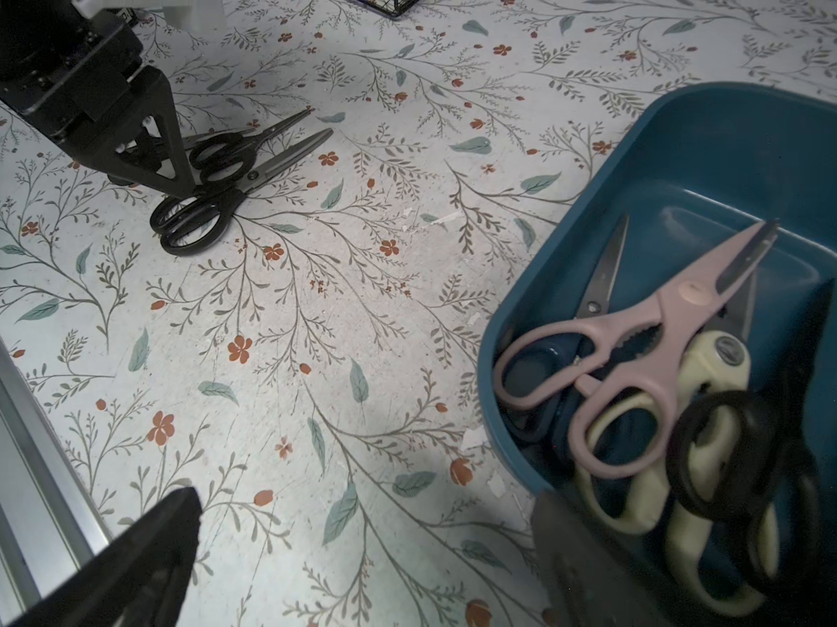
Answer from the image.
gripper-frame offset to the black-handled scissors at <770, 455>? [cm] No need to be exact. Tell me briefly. Move 18 cm right, 4 cm down and 5 cm forward.
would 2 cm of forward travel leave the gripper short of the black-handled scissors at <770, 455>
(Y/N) Y
